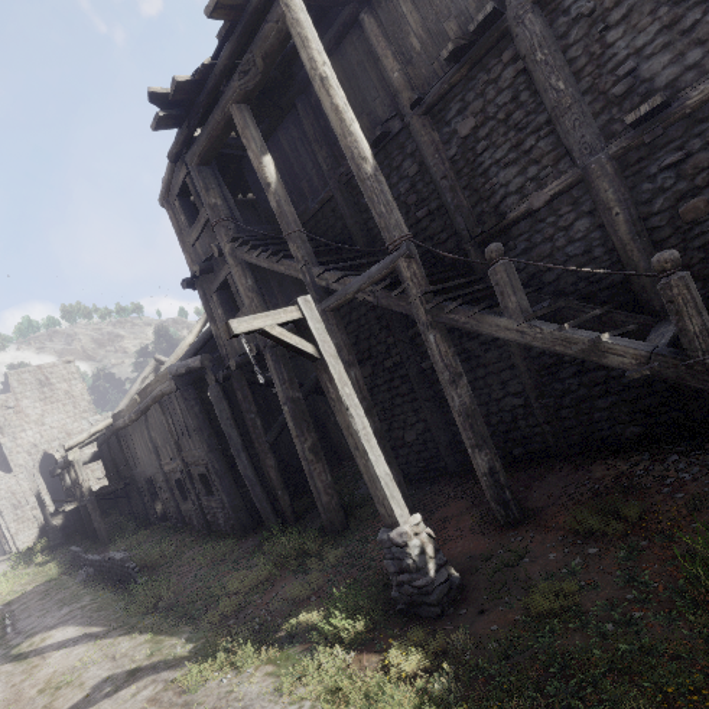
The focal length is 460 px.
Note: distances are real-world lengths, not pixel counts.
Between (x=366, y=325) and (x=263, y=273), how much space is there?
2.97m

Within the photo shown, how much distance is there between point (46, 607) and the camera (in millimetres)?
13573

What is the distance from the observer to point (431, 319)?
8083 mm

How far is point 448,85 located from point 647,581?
8.80m

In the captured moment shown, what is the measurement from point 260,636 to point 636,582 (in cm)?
546

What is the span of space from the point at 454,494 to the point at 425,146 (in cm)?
733

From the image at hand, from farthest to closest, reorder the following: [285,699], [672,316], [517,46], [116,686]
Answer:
[517,46] → [116,686] → [672,316] → [285,699]

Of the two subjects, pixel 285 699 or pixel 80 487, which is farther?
pixel 80 487

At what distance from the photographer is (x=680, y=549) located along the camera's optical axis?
18.2 ft

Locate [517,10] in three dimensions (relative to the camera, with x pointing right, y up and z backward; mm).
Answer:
(2644, 5566, -8227)

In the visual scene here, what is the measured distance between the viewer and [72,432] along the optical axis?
3074 centimetres

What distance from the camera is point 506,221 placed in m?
9.05

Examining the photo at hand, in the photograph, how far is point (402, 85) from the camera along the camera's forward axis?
9.95m

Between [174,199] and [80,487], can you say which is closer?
[174,199]

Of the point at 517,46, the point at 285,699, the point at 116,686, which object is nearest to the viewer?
the point at 285,699

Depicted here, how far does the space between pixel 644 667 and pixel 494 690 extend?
1.34m

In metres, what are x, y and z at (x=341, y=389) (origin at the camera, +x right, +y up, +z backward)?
(-0.20, -0.52, -6.59)

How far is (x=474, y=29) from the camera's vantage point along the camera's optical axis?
846 cm

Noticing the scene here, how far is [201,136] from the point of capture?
1125 cm

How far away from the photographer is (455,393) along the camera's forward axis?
7.99m

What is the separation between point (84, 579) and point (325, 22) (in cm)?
1849

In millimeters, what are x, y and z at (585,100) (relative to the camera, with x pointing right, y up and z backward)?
(3650, 3988, -7905)

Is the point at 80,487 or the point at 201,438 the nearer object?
the point at 201,438
